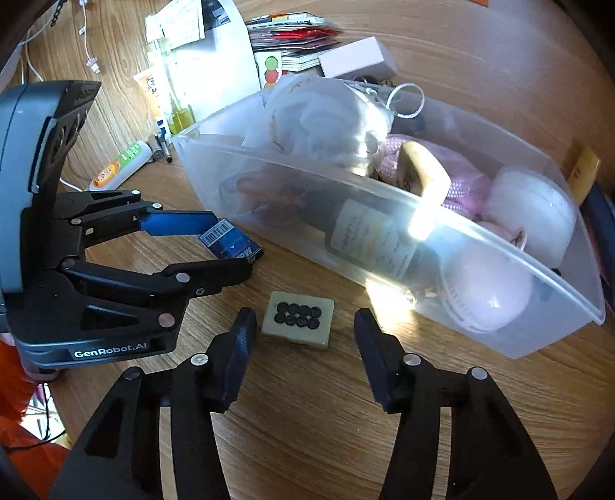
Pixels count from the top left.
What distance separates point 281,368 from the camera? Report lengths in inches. 4.5 inches
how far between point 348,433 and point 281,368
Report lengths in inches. 1.9 inches
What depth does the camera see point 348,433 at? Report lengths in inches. 3.5 inches
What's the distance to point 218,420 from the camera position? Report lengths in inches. 3.8 inches
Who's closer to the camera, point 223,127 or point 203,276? point 203,276
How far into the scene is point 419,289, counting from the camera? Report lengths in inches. 4.3 inches
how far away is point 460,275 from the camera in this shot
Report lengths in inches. 3.3 inches
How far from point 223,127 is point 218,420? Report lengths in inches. 7.3 inches
